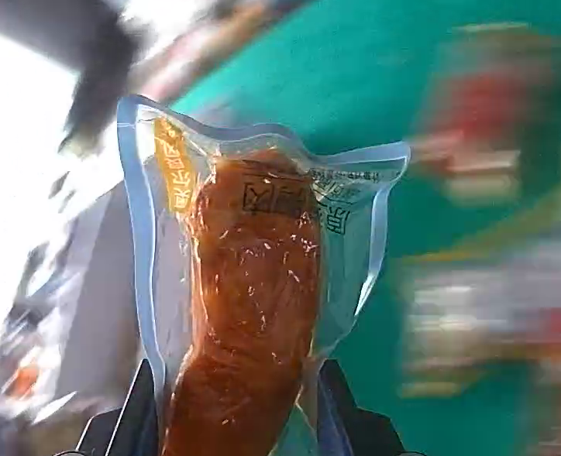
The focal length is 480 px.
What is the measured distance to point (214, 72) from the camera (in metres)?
0.710

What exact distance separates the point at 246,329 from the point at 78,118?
1.769 meters

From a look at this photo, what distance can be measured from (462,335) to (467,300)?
1.9 centimetres

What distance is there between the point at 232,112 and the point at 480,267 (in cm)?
42.0

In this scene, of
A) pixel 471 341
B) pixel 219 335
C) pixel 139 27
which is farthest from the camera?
pixel 139 27

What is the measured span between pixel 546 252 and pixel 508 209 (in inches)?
1.46

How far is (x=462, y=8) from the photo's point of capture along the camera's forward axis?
33.3 centimetres

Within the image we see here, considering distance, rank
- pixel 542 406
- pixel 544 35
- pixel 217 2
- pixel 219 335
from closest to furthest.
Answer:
1. pixel 219 335
2. pixel 542 406
3. pixel 544 35
4. pixel 217 2

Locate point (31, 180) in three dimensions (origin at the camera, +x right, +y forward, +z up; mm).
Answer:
(-1021, 1779, 206)

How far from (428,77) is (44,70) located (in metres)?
1.822

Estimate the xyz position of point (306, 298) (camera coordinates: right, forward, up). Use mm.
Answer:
(6, 108, -16)

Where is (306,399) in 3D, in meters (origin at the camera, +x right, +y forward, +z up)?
(0.007, 0.108, -0.040)

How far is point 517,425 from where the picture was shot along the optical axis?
19.3cm

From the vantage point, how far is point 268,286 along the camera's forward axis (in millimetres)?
106

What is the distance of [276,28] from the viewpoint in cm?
59.5

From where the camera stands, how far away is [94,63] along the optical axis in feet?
5.506

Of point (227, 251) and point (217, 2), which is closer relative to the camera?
point (227, 251)

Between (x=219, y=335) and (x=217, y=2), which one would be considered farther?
(x=217, y=2)

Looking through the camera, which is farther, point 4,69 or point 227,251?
point 4,69

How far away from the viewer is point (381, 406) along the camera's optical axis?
258 mm

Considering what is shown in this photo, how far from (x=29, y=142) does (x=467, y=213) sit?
1894mm

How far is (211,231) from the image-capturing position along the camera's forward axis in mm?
108

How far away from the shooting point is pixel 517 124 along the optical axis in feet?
0.848
